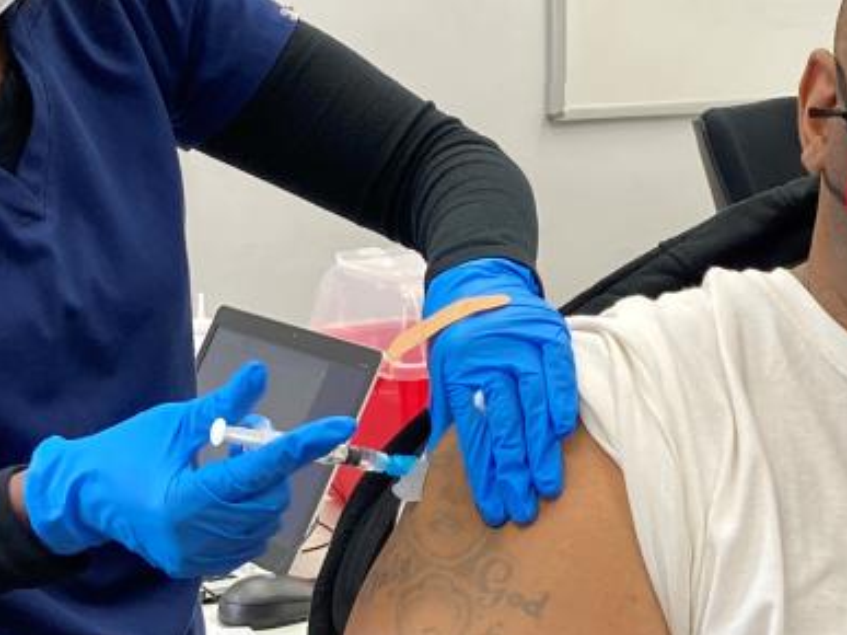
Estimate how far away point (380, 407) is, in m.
1.89
